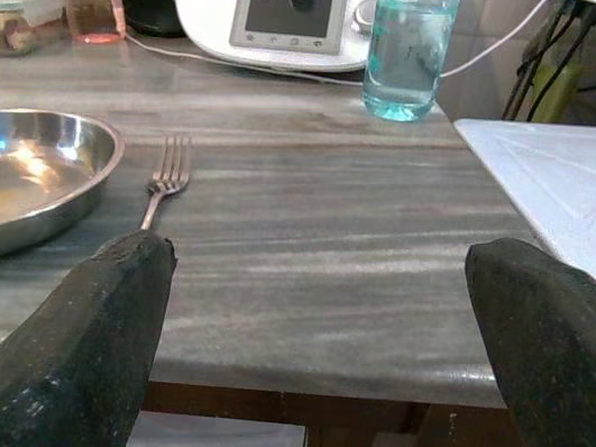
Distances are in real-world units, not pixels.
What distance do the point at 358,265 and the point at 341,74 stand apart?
1.203ft

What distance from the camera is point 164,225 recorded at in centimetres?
24.9

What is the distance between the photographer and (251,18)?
0.516m

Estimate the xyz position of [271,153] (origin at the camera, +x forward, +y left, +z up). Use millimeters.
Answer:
(345, 21, 53)

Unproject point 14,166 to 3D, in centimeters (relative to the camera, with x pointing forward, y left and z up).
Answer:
(27.7, 17.6, 3.5)

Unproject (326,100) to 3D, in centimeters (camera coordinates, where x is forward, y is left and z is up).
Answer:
(46.3, -2.8, 12.5)

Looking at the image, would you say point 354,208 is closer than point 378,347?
No

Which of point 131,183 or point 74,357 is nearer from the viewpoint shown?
point 74,357

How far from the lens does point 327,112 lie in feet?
1.420

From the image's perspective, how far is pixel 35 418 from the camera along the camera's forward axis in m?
0.053

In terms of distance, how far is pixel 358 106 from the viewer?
1.499 feet

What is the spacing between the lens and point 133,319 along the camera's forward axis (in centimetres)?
7.4

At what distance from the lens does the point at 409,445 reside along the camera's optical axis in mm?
234

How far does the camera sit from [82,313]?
0.210 ft

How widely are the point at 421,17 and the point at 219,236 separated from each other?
28.5 centimetres

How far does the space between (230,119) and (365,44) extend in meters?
0.200

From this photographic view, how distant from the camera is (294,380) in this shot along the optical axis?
7.26 inches

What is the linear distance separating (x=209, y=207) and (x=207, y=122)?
0.468 feet

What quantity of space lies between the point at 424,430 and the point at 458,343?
2.18 inches

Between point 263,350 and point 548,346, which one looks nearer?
point 548,346

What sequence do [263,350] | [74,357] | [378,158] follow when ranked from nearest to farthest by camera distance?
1. [74,357]
2. [263,350]
3. [378,158]

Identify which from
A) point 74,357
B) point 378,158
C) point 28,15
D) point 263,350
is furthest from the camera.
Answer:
point 28,15

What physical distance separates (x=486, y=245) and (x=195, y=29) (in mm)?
506
